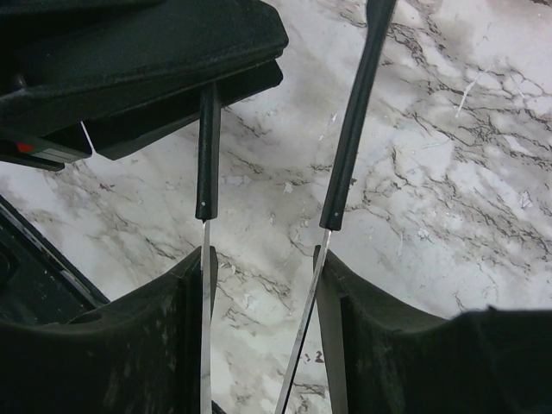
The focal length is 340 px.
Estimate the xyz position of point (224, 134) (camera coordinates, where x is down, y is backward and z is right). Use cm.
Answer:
(-5.8, -25.9, -4.1)

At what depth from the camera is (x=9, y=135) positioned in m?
0.09

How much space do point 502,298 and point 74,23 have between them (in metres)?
0.28

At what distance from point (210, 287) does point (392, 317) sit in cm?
7.7

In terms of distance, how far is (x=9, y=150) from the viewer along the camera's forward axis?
0.335 ft

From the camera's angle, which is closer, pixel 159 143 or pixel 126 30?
pixel 126 30

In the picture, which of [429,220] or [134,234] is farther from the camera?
[134,234]

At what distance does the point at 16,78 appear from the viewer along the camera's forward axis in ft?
0.28

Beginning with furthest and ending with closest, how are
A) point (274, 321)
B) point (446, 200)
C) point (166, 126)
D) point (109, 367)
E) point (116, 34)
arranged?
point (274, 321) > point (446, 200) > point (166, 126) > point (116, 34) > point (109, 367)

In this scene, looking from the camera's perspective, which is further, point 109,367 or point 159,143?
point 159,143

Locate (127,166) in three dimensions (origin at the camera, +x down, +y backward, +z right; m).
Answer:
(-0.036, -0.277, -0.125)

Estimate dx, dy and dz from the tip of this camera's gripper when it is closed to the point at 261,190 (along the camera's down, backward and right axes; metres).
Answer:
(-0.034, -0.108, -0.007)

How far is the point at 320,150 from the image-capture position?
9.70 inches

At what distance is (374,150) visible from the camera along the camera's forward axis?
239mm

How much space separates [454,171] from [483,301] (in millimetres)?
94

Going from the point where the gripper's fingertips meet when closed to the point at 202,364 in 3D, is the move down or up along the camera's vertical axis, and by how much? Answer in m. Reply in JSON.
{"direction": "down", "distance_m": 0.033}

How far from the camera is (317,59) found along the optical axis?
0.791ft

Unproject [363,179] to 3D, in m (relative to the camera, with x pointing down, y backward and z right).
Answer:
(-0.021, -0.243, 0.061)

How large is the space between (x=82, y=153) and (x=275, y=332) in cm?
19.6

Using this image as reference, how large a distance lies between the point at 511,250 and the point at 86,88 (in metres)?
0.26

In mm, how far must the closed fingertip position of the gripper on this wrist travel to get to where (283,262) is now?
112

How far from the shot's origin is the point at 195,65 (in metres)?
0.10

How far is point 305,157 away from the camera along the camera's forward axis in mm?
249

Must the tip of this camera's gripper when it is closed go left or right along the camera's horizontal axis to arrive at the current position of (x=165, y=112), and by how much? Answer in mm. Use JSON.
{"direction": "left", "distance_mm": 38}

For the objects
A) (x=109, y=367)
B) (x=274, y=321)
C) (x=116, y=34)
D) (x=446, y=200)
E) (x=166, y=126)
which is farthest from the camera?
(x=274, y=321)

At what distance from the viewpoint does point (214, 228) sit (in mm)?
267

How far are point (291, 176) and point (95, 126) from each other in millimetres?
147
